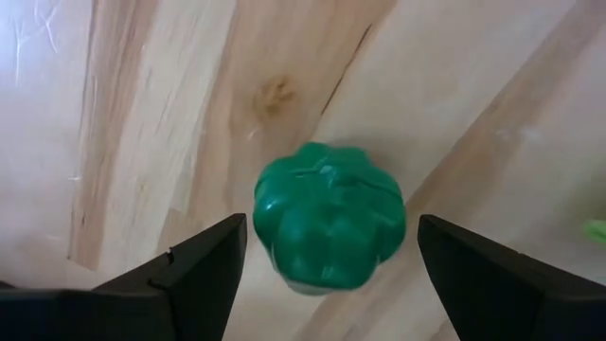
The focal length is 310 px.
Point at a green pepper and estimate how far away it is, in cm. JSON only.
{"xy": [329, 216], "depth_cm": 9.5}
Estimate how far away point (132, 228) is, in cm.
16.9
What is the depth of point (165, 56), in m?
0.118
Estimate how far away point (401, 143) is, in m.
0.128
